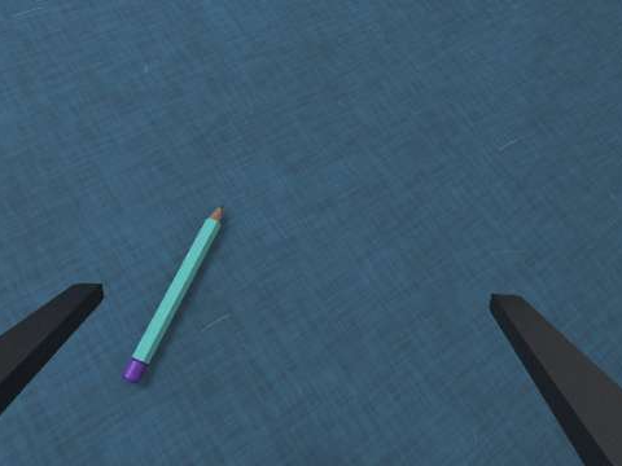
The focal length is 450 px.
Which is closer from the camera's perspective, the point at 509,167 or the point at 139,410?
the point at 139,410

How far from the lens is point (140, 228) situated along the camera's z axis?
221 millimetres

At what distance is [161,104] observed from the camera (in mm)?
246

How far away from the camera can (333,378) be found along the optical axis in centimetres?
21.3

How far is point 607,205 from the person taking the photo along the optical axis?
0.911ft

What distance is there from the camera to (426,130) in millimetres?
273

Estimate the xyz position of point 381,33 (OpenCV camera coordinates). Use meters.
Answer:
(0.045, -0.129, 0.293)

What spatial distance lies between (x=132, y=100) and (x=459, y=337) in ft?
0.70

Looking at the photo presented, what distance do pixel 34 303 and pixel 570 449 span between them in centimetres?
26.2

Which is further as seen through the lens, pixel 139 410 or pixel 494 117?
pixel 494 117

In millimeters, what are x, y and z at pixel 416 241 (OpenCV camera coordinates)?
(57, 5, 246)

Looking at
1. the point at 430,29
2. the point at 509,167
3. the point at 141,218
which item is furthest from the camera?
the point at 430,29

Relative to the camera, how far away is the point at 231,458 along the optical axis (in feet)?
0.64

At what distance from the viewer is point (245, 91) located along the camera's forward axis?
0.26 m

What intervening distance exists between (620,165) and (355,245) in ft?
0.62

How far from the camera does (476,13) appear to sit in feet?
1.03

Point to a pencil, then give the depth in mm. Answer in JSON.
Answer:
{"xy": [172, 299], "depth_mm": 205}

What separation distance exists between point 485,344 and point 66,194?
222 mm
